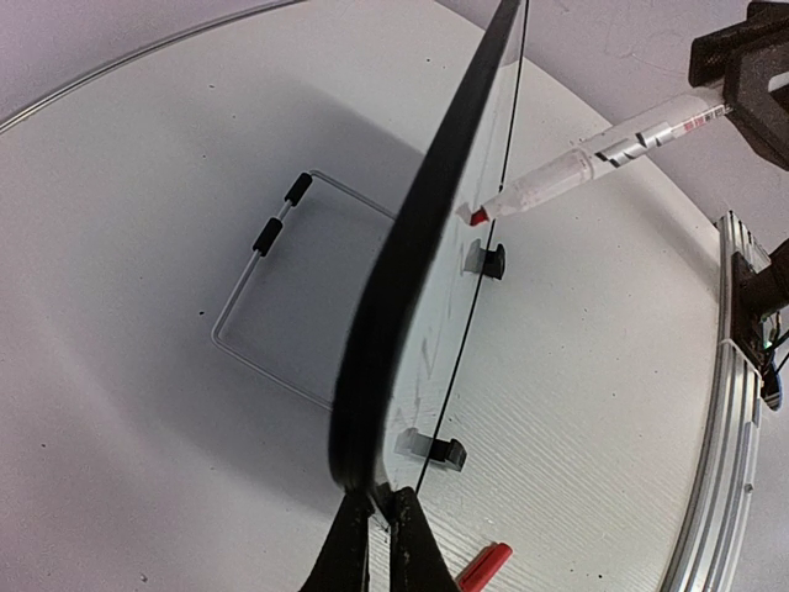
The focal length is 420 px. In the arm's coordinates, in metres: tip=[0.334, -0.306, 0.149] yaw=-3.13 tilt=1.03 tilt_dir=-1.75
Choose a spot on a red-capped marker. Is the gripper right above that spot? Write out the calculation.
Red-capped marker: at (488, 561)
Spot straight below the gripper: (310, 510)
Offset right in the image ≈ 0.111 m
Offset up in the image ≈ -0.035 m
Image right, in the arm's axes = (cos(yaw), sin(yaw)) = (cos(-3.13), sin(-3.13)) = (-1.000, -0.012)
Image up, in the arm's axes = (-sin(yaw), cos(yaw)) = (0.012, -1.000)
Move = offset right × image right + offset up × image up = 0.111 × (-1.000, -0.012) + (-0.035) × (0.012, -1.000) = (-0.111, 0.034) m
Target = tip + move = (0.334, -0.306) + (-0.111, 0.034) = (0.223, -0.272) m
Length of the move = √((-0.111)² + 0.034²) = 0.116 m
Lined up (within 0.02 m)? 0.116 ≥ 0.02, so no
